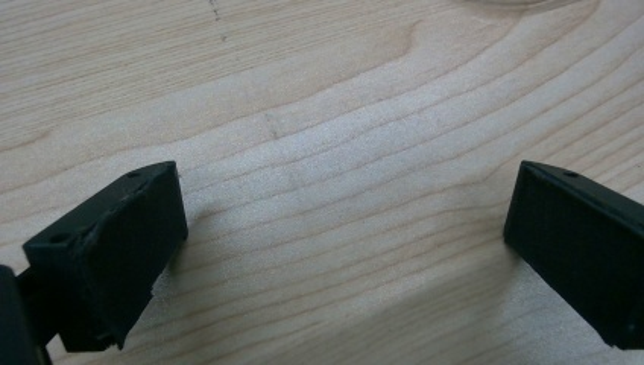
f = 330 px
How much distance separates the camera from the point at [448, 49]? Answer in a sentence. From the lens, the point at [448, 49] is about 0.124 m away.
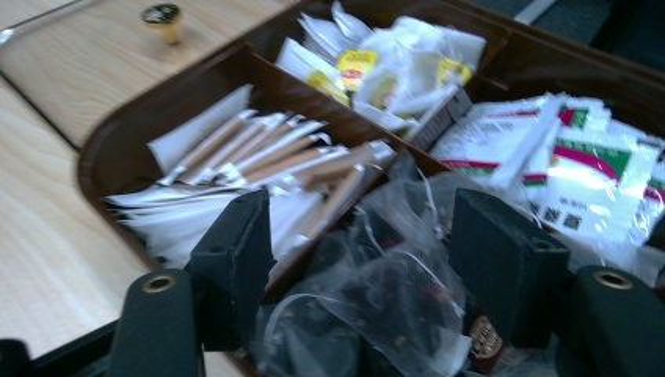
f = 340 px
How much distance separates the camera from the point at [482, 74]? Answer in a sentence. From the lens, the point at [482, 74] is about 0.246 m away.
